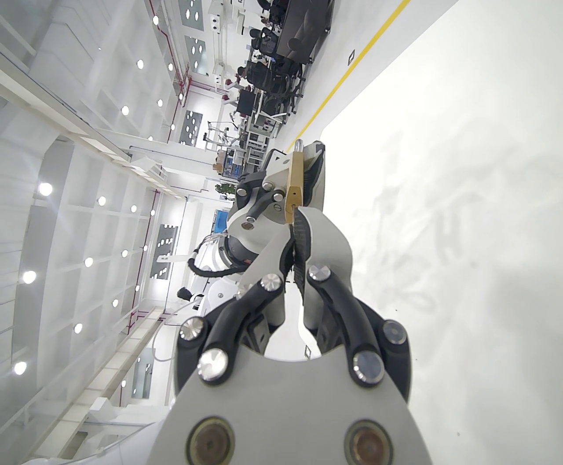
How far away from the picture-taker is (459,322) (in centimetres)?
22.4

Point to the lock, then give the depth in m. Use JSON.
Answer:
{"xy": [294, 184], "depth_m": 0.177}

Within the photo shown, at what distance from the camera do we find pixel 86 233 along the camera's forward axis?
445.4 centimetres

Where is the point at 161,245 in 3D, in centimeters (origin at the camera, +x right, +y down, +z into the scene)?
(-400.9, 79.9, 652.7)

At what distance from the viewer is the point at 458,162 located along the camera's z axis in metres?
0.248

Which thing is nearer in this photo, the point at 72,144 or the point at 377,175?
the point at 377,175

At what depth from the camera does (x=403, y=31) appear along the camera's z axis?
148.9cm

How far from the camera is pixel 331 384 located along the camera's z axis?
0.201 ft

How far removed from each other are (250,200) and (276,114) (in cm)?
534.7

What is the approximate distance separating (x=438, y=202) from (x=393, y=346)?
261 mm

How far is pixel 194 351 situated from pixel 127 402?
7.915 metres

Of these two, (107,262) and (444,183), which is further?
(107,262)

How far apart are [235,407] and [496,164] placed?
11.79 inches

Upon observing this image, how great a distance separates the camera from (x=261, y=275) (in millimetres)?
99

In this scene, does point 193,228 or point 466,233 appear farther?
point 193,228

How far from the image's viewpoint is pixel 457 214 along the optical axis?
244mm

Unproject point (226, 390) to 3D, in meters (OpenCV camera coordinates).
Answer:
(-0.018, 0.052, 0.060)

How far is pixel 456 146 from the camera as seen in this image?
0.252m
